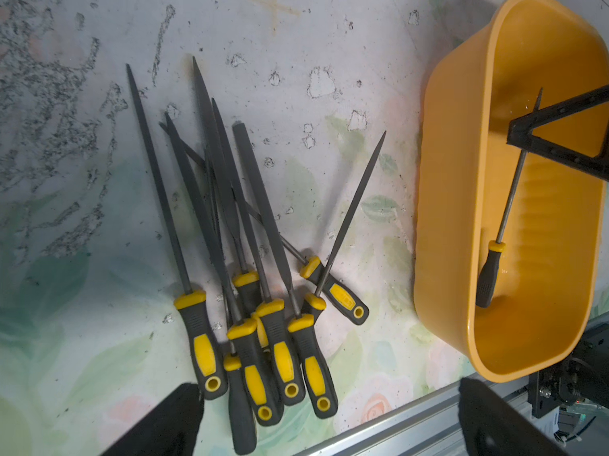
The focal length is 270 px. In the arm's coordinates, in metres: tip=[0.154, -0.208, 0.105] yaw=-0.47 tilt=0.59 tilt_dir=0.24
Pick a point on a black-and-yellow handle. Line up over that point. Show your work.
Black-and-yellow handle: pixel (191, 304)
Spot straight below the gripper: (274, 305)
Offset right in the image: about -0.044 m
Offset up in the image: about 0.005 m
Image right, in the arm's axes = (cos(yaw), sin(yaw)) = (cos(-0.47), sin(-0.47)) = (0.892, -0.453)
Image up, in the arm's axes = (-sin(yaw), cos(yaw)) = (0.453, 0.892)
Move = offset right * image right + offset up * image up = -0.044 * (0.892, -0.453) + 0.005 * (0.453, 0.892) = (-0.037, 0.024) m
New position = tip + move = (0.154, -0.208) + (-0.037, 0.024) = (0.117, -0.184) m
Distance to move = sqrt((-0.037)^2 + 0.024^2) = 0.044 m
Lined up before the move (within 0.02 m)? 0.044 >= 0.02, so no
